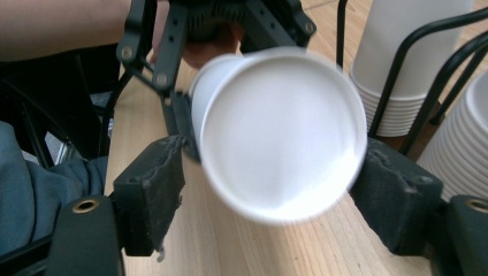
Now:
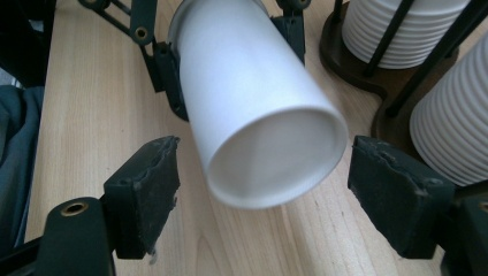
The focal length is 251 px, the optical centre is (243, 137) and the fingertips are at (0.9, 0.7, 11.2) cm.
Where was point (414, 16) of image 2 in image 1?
[394, 101]
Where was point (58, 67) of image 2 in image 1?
[118, 143]
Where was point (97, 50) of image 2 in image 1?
[148, 128]
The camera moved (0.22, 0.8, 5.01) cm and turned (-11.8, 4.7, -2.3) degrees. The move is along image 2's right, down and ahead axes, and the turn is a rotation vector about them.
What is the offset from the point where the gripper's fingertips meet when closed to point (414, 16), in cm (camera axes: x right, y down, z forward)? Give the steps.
Match in image 1: (394, 101)
Lens distortion: small
Corrected for the turn = (394, 101) rotated by (11.8, -4.7, 2.3) degrees = (376, 55)
Disparity in y = 55 - 16 = 39 px
Pixels from centre = 55 - 137 = -82 px
Depth = (focal length * move down - pixels from centre * move ahead) / disparity = (251 * 0.8 - (-82) * 5.01) / 39 = (200.8 - (-410.82)) / 39 = 611.62 / 39 = 15.7 cm
Right of the camera: about 10.8 cm
Down from the camera: about -7.7 cm
Offset = (right, down, depth) - fingertips = (10.8, -7.7, 15.7) - (0.9, 0.7, 11.2) = (9.9, -8.4, 4.5) cm
Between the fingers? no
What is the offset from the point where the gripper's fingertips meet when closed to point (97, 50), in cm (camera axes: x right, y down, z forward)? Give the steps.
Match in image 1: (148, 128)
Lens distortion: small
Corrected for the turn = (148, 128) rotated by (11.8, -4.7, 2.3) degrees = (122, 69)
Disparity in x = 122 - 97 = 25 px
Pixels from centre = 122 - 243 = -121 px
Depth = (focal length * move right - pixels from centre * move ahead) / disparity = (251 * 0.22 - (-121) * 5.01) / 25 = (55.22 - (-606.21)) / 25 = 661.43 / 25 = 26.5 cm
Right of the camera: about -15.6 cm
Down from the camera: about -9.3 cm
Offset = (right, down, depth) - fingertips = (-15.6, -9.3, 26.5) - (0.9, 0.7, 11.2) = (-16.5, -10.0, 15.3) cm
Between the fingers? no
